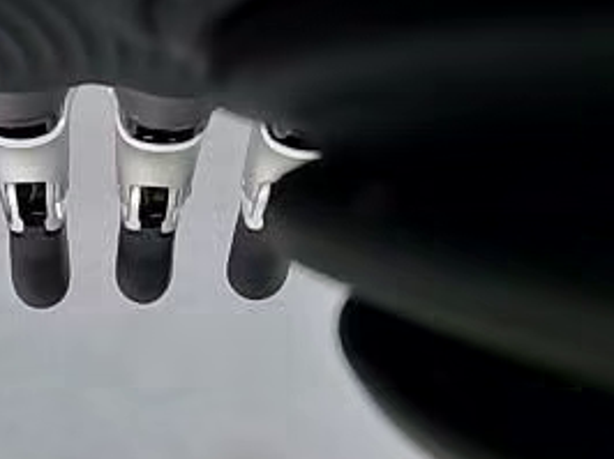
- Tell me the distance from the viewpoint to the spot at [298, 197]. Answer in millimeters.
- around 77 millimeters
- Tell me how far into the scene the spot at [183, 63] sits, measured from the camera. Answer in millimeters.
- around 75 millimeters
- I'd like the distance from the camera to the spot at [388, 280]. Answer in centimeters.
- around 7.3 centimeters
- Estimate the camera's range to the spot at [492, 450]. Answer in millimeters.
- around 75 millimeters
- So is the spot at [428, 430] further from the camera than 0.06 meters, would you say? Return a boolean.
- true
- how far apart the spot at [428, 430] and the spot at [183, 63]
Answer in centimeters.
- around 4.6 centimeters
